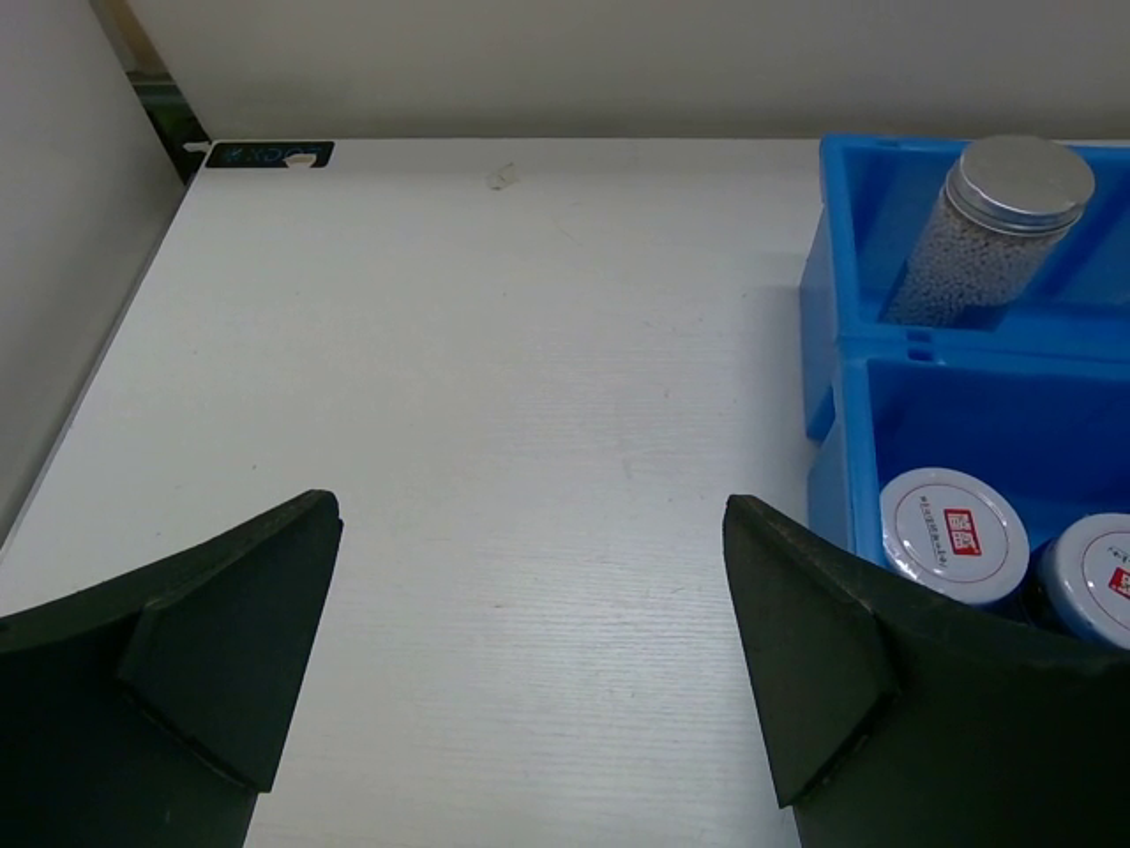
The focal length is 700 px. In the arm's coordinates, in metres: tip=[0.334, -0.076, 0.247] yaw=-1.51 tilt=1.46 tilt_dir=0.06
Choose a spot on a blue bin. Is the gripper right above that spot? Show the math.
Blue bin: at (880, 181)
Spot straight below the gripper: (553, 722)
Error right in the picture ~ 0.195 m
Error up in the picture ~ 0.281 m
Picture right, in the arm's axes = (cos(yaw), sin(yaw)) = (cos(-1.51), sin(-1.51)) = (0.061, -0.998)
Picture up, in the arm's axes = (-sin(yaw), cos(yaw)) = (0.998, 0.061)
Move = error right * picture right + error up * picture up = 0.195 * (0.061, -0.998) + 0.281 * (0.998, 0.061) = (0.292, -0.177) m
Goal = tip + move = (0.334, -0.076) + (0.292, -0.177) = (0.626, -0.253) m
Distance to move = sqrt(0.292**2 + (-0.177)**2) = 0.341 m
Lined up (within 0.02 m)? 0.341 >= 0.02, so no
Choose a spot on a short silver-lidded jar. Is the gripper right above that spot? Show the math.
Short silver-lidded jar: at (1014, 195)
Spot straight below the gripper: (553, 722)
Error right in the picture ~ 0.212 m
Error up in the picture ~ 0.192 m
Picture right, in the arm's axes = (cos(yaw), sin(yaw)) = (cos(-1.51), sin(-1.51)) = (0.061, -0.998)
Picture up, in the arm's axes = (-sin(yaw), cos(yaw)) = (0.998, 0.061)
Move = error right * picture right + error up * picture up = 0.212 * (0.061, -0.998) + 0.192 * (0.998, 0.061) = (0.205, -0.200) m
Goal = tip + move = (0.334, -0.076) + (0.205, -0.200) = (0.539, -0.276) m
Distance to move = sqrt(0.205**2 + (-0.200)**2) = 0.286 m
Lined up (within 0.02 m)? 0.286 >= 0.02, so no
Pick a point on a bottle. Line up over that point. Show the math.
Bottle: at (956, 537)
Spot straight below the gripper: (553, 722)
Error right in the picture ~ 0.168 m
Error up in the picture ~ 0.052 m
Picture right, in the arm's axes = (cos(yaw), sin(yaw)) = (cos(-1.51), sin(-1.51)) = (0.061, -0.998)
Picture up, in the arm's axes = (-sin(yaw), cos(yaw)) = (0.998, 0.061)
Move = error right * picture right + error up * picture up = 0.168 * (0.061, -0.998) + 0.052 * (0.998, 0.061) = (0.062, -0.164) m
Goal = tip + move = (0.334, -0.076) + (0.062, -0.164) = (0.396, -0.240) m
Distance to move = sqrt(0.062**2 + (-0.164)**2) = 0.175 m
Lined up before moving (within 0.02 m)? 0.175 >= 0.02, so no
